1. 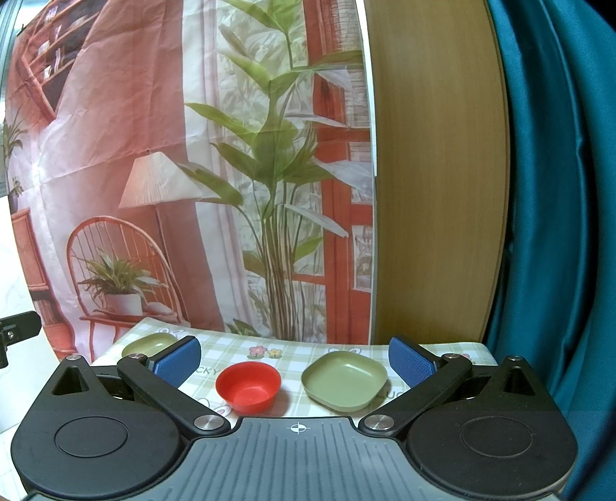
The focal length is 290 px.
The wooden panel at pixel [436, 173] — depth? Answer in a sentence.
Relative to the camera, the wooden panel at pixel [436, 173] sits at a depth of 55.3 centimeters.
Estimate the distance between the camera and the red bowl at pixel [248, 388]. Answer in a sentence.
From the viewpoint of this photo, the red bowl at pixel [248, 388] is 49.5 centimeters away.
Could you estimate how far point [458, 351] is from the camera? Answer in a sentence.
In camera coordinates, point [458, 351] has a depth of 57.7 centimeters.
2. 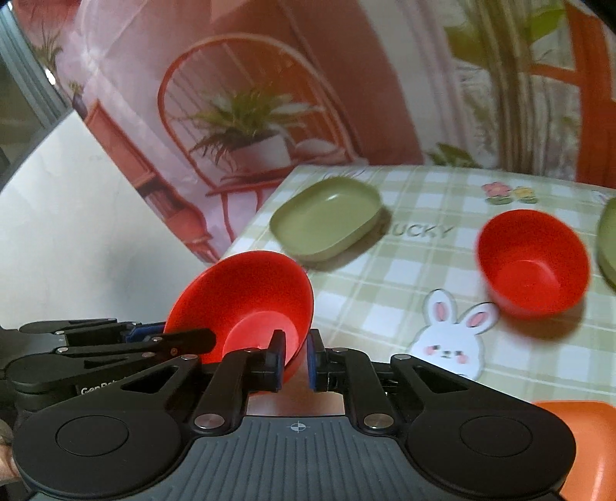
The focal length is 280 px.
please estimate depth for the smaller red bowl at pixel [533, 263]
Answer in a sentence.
The camera sees the smaller red bowl at pixel [533, 263] at a depth of 21.8 centimeters.
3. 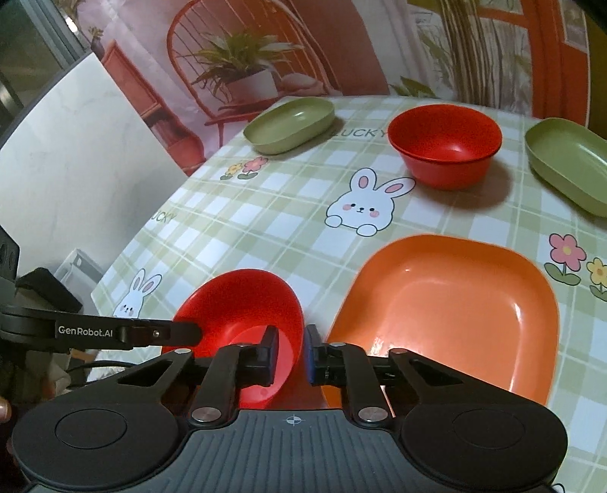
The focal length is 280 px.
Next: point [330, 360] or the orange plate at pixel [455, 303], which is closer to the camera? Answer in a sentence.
Between point [330, 360] and the orange plate at pixel [455, 303], the one closer to the camera is point [330, 360].
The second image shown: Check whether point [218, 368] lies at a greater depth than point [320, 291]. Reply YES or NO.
NO
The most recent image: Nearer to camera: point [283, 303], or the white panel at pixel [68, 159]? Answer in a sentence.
Of point [283, 303] and the white panel at pixel [68, 159], the shallower in depth is point [283, 303].
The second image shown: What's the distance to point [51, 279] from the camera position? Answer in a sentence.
Seen from the camera, point [51, 279] lies at a depth of 83.6 centimeters.
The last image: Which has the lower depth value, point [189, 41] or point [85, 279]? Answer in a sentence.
In the depth comparison of point [189, 41] and point [85, 279], the closer one is point [189, 41].
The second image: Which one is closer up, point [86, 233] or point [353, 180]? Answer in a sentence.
Of point [86, 233] and point [353, 180], the one in front from the camera's view is point [353, 180].
